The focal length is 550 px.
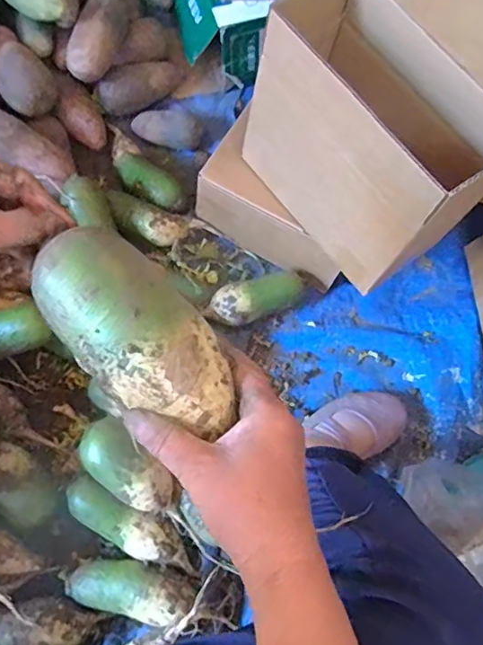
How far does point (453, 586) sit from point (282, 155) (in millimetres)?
506

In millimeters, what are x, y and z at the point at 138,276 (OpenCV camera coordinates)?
(-59, -27, 313)

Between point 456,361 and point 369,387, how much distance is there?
0.128 metres

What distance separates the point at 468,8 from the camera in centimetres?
51.9

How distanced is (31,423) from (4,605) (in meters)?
0.215

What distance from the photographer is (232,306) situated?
0.757 m

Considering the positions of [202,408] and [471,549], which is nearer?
[202,408]

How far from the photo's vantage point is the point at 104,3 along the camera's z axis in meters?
0.830

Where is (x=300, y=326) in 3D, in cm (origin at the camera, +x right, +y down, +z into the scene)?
(8.6, 0.6, 80.2)

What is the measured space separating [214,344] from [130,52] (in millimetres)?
735

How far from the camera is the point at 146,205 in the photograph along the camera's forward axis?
807 millimetres

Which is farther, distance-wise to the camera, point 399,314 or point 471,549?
point 399,314

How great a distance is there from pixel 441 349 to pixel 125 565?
0.513 meters

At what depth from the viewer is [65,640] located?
24.07 inches

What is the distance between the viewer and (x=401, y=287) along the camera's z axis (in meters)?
0.830

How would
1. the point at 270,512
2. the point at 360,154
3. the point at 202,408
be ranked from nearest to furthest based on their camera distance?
the point at 270,512, the point at 202,408, the point at 360,154

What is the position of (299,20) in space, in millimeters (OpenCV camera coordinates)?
(64, -335, 605)

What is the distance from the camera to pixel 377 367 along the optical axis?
2.566 ft

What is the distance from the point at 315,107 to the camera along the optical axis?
0.562m

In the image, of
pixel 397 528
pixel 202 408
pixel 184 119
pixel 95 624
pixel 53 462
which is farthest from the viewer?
pixel 184 119

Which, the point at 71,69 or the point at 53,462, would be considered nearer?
the point at 53,462

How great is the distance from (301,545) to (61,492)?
1.617ft

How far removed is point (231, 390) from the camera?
0.320 meters
